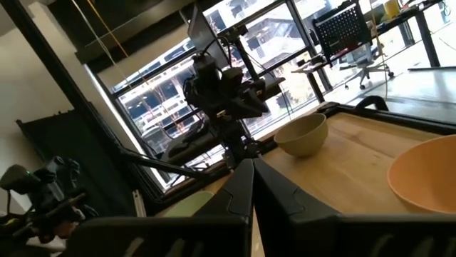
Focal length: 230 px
<question>How much further along its pointing direction must the tool tip go to reach the level of the peach bowl located at (422, 172)?
1. 12.7cm 2. 8.3cm 3. 19.6cm</question>
<answer>3</answer>
<question>You're trying to reach the peach bowl located at (422, 172). Move left or right?
1. right 2. left</question>
<answer>1</answer>
<question>On the wrist camera, does the arm need to shift up or down to be pointed dead at the peach bowl located at (422, 172)?
1. down 2. up</question>
<answer>1</answer>
